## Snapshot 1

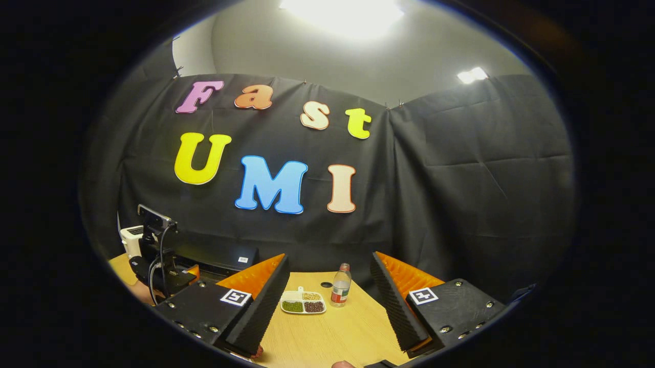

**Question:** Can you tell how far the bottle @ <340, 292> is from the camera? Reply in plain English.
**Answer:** I'd say 423 millimetres.

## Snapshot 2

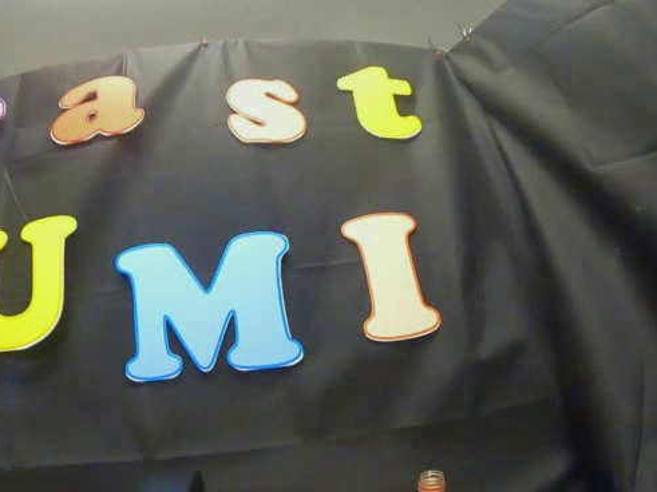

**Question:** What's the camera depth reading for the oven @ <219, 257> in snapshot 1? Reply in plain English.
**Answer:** Depth: 394 millimetres.

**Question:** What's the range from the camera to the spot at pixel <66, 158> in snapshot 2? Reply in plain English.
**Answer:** Close to 813 millimetres.

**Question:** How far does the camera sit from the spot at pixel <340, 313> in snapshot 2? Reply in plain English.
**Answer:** About 786 millimetres.

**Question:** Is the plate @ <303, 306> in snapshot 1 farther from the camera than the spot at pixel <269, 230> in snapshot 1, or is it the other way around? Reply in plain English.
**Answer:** Looks like the spot at pixel <269, 230> in snapshot 1.

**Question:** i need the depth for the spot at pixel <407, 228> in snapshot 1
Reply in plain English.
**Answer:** It's roughly 800 millimetres from the lens.

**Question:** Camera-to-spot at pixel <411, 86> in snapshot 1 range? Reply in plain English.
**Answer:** Its depth is about 1103 millimetres.

